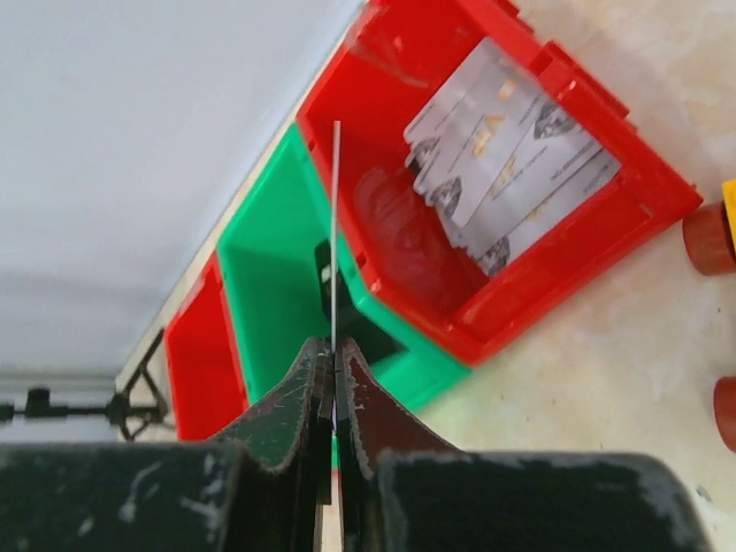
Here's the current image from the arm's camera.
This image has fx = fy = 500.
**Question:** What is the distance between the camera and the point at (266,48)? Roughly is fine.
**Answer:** 44 cm from the camera.

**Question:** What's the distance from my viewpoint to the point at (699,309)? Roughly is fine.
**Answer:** 20 cm from the camera.

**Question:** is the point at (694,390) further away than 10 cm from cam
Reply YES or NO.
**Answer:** YES

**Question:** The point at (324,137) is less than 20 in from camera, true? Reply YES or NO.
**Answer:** YES

